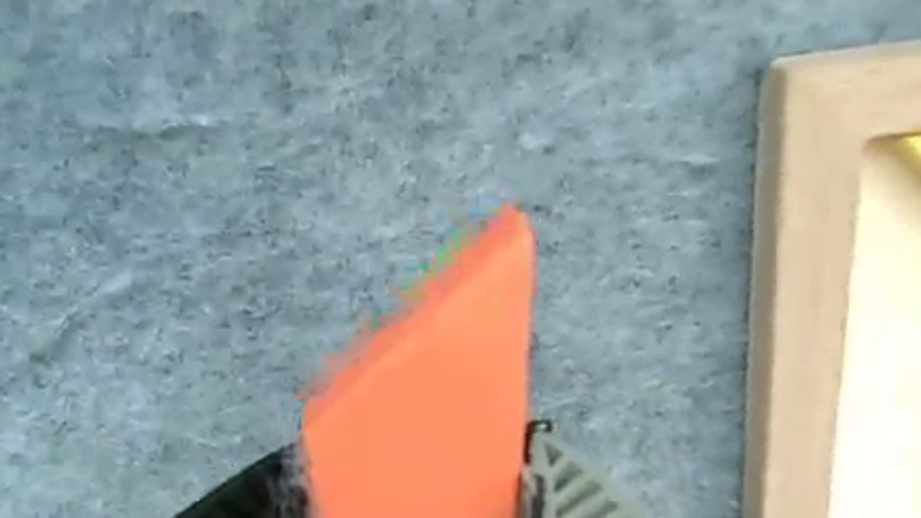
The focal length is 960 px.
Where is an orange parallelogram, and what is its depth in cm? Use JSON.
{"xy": [414, 436], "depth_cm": 11.3}
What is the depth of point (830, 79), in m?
0.115
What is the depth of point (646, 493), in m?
0.151
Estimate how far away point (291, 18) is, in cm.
12.2
